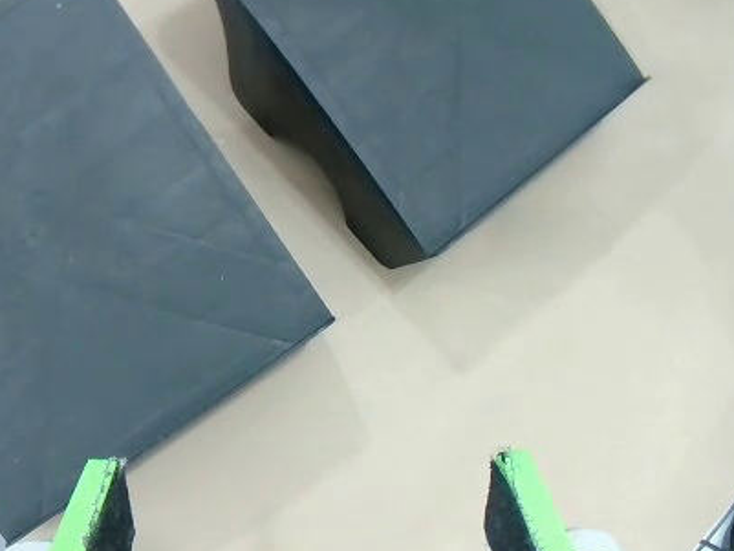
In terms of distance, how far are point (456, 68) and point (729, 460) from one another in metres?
0.334

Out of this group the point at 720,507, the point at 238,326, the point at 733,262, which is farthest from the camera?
the point at 733,262

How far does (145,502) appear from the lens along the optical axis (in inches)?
14.28

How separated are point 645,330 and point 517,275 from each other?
0.103 meters

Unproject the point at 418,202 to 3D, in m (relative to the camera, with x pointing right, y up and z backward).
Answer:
(0.029, 0.040, -0.364)

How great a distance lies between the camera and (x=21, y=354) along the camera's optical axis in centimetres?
29.9

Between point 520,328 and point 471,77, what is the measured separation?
0.161 meters

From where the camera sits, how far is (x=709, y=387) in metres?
0.434

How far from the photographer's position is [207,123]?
1.412ft

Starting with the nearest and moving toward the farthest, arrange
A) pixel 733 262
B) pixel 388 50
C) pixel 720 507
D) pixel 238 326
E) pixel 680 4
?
pixel 238 326 → pixel 388 50 → pixel 720 507 → pixel 733 262 → pixel 680 4

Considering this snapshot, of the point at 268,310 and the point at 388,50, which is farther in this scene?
the point at 388,50

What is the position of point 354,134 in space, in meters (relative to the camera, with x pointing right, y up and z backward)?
(-0.006, 0.077, -0.356)

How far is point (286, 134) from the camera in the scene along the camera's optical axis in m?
0.417

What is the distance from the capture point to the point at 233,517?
1.208 ft

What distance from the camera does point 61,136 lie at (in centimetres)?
31.0

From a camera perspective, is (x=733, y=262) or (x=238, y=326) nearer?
(x=238, y=326)

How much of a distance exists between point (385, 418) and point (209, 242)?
154mm

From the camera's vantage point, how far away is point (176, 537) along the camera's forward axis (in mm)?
360

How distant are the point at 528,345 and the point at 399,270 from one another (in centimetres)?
9.7

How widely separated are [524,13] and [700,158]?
0.202 m

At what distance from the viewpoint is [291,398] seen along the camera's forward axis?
39.2 centimetres

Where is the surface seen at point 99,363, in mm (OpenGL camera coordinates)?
(-133, -44, -310)

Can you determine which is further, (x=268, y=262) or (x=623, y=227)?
(x=623, y=227)
